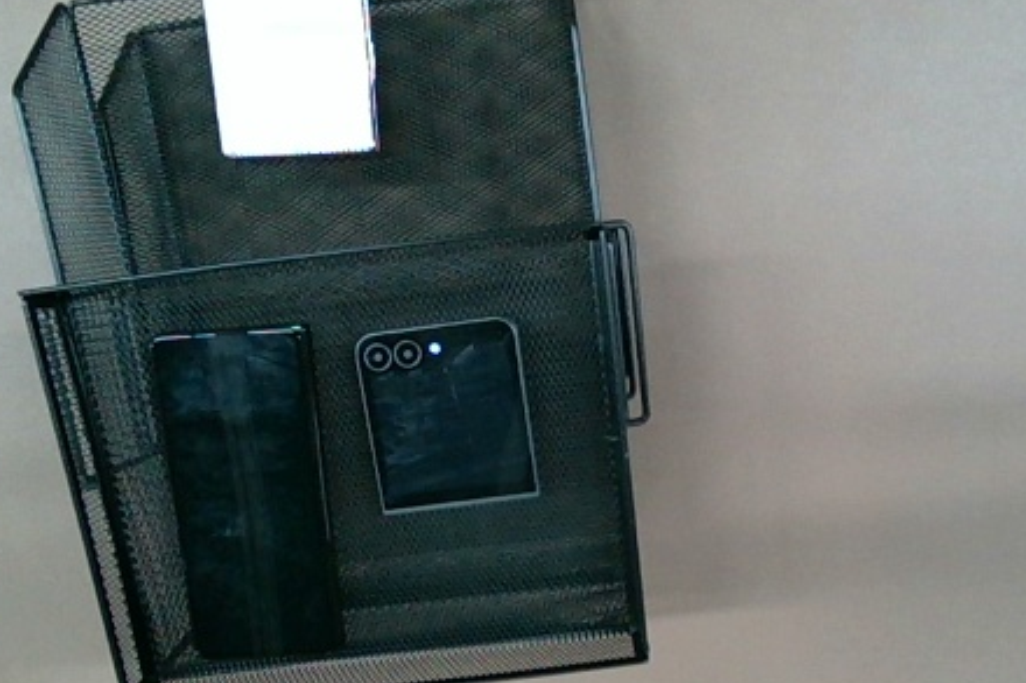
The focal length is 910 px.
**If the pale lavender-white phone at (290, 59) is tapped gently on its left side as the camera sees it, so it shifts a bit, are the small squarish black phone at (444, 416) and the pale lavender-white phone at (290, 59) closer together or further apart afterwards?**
closer together

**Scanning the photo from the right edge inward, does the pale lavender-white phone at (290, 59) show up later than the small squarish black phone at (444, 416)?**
yes

